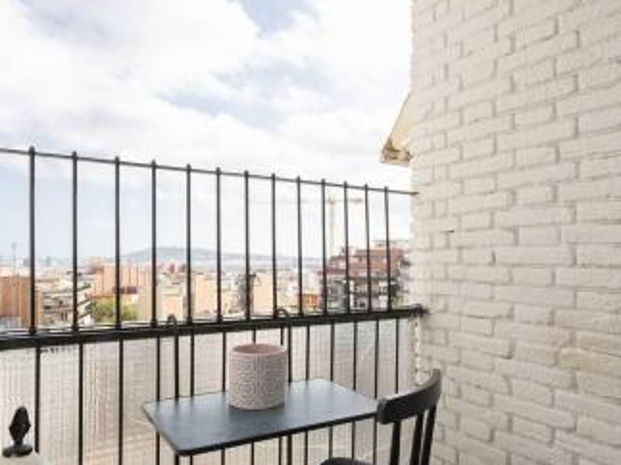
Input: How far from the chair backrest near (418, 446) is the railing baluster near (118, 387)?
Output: 84 cm
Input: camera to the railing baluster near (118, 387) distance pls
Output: 157 cm
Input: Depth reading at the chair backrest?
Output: 127 cm
